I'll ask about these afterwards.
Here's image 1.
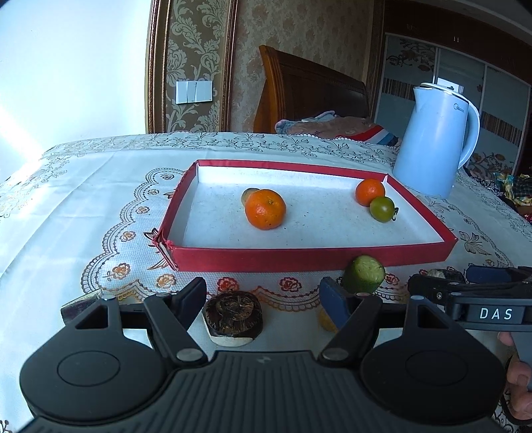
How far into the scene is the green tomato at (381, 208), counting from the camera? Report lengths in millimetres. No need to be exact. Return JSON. {"result_mm": 295}
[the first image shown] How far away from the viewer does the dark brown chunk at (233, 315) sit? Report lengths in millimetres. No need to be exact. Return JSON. {"result_mm": 151}
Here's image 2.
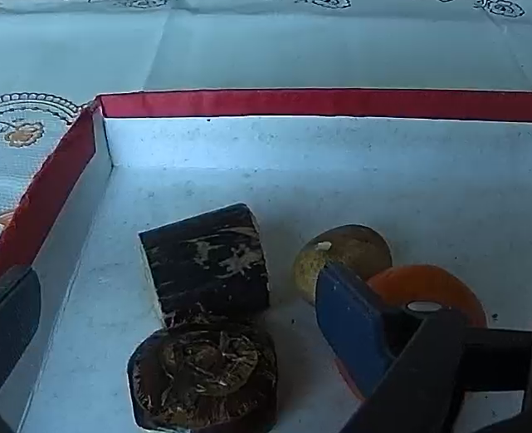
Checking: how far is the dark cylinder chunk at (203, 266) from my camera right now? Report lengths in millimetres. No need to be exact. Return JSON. {"result_mm": 175}
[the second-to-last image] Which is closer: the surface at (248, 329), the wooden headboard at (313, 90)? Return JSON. {"result": "surface at (248, 329)"}
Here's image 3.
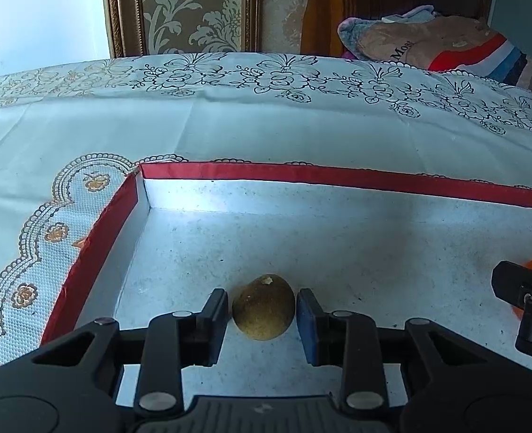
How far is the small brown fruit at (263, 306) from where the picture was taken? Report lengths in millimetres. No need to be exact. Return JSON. {"result_mm": 146}
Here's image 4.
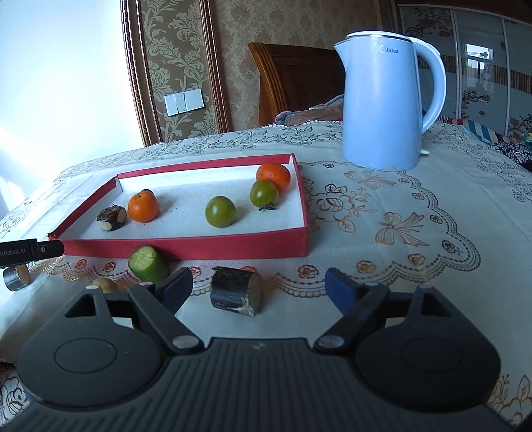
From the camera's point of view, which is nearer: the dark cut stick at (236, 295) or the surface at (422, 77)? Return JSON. {"result": "dark cut stick at (236, 295)"}
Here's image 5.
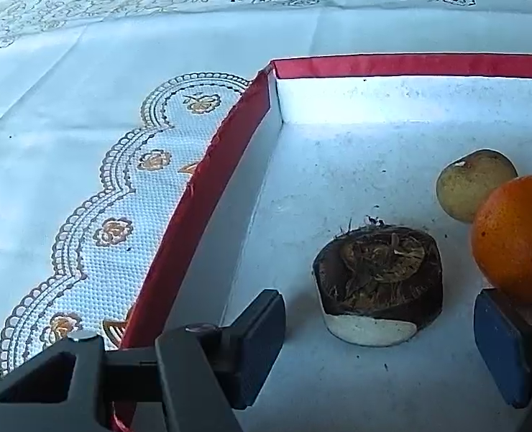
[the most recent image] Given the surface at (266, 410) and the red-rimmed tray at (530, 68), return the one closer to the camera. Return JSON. {"result": "surface at (266, 410)"}
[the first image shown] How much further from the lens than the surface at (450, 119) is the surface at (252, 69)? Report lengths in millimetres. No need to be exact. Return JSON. {"result_mm": 732}
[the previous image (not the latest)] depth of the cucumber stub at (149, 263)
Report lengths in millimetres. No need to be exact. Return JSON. {"result_mm": 201}
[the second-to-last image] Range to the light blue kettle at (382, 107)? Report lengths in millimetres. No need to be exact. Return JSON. {"result_mm": 327}
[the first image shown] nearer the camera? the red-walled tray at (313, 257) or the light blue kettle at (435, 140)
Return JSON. {"result": "red-walled tray"}
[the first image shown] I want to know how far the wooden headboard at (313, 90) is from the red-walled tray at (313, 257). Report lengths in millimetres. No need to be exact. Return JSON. {"result_mm": 1498}
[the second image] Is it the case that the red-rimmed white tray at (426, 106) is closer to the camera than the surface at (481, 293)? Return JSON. {"result": false}
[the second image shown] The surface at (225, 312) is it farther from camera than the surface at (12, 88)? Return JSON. {"result": false}
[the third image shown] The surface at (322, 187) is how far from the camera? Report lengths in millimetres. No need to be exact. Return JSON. {"result_mm": 208}
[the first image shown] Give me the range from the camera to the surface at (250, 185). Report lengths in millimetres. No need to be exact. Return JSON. {"result_mm": 358}
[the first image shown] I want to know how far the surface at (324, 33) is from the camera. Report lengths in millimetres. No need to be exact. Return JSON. {"result_mm": 1417}
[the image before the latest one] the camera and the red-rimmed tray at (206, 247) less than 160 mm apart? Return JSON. {"result": false}
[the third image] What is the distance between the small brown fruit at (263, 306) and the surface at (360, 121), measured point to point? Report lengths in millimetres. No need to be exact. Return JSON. {"result_mm": 238}
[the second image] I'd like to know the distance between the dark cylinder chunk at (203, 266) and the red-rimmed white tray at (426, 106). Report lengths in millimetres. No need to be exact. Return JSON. {"result_mm": 117}
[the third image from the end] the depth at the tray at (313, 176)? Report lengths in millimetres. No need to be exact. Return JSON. {"result_mm": 205}
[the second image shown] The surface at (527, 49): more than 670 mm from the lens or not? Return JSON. {"result": false}
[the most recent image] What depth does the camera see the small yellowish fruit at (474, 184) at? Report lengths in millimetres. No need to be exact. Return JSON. {"result_mm": 180}
